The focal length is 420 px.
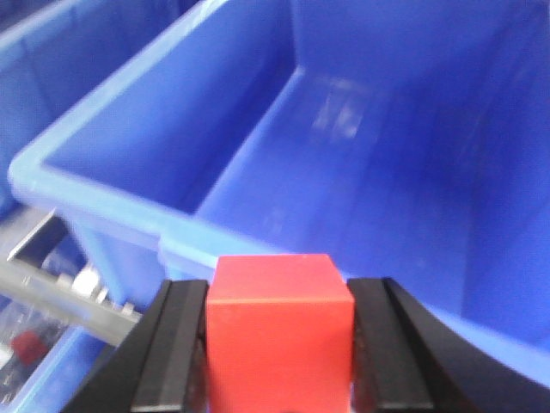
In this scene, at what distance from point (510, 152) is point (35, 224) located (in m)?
0.487

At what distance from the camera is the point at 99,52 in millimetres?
480

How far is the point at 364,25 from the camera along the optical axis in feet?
1.935

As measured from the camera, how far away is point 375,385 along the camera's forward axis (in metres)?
0.074

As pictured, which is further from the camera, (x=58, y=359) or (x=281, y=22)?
(x=58, y=359)

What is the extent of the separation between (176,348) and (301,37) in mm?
614

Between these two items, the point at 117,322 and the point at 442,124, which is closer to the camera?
the point at 117,322

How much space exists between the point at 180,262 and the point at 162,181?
20.0cm

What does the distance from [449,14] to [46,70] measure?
0.471 meters

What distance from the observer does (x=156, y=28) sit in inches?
22.31

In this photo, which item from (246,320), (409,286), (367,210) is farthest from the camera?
(367,210)

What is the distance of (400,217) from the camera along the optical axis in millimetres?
479

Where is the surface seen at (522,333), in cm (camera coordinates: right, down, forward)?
(16.7, 9.6, 29.1)

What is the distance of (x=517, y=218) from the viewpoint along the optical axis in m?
0.366

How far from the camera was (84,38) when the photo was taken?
1.478 feet

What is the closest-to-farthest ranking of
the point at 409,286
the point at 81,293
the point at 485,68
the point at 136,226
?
1. the point at 136,226
2. the point at 81,293
3. the point at 409,286
4. the point at 485,68

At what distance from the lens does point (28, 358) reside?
0.792 m

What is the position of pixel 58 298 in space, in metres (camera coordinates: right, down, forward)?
(-0.204, 0.101, 0.404)

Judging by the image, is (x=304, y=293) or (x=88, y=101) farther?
(x=88, y=101)

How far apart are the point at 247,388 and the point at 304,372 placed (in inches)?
0.54

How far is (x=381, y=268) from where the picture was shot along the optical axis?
1.418ft

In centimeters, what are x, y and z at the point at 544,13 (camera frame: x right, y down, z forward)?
(31.2, -20.8, 49.7)

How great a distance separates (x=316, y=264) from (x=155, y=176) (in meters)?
0.320
